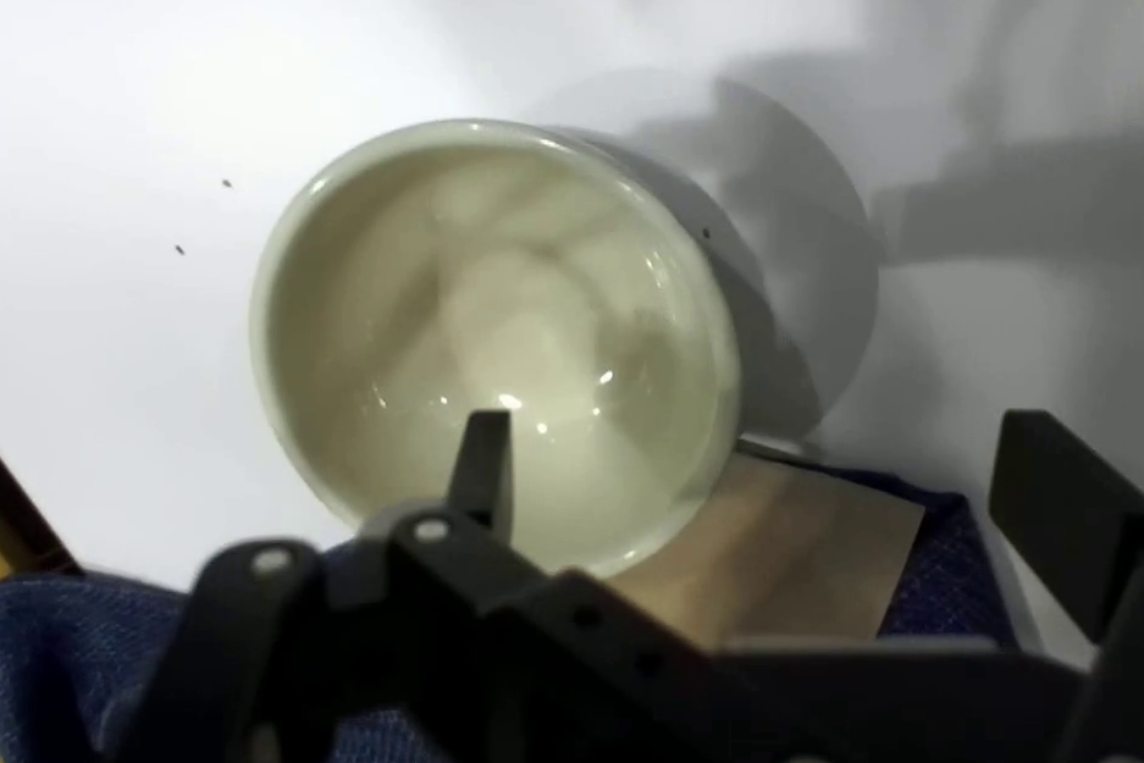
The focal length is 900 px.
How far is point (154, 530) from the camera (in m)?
0.34
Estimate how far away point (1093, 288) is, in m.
0.25
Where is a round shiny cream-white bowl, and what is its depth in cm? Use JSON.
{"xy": [514, 316], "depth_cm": 26.9}
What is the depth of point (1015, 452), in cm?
15.2
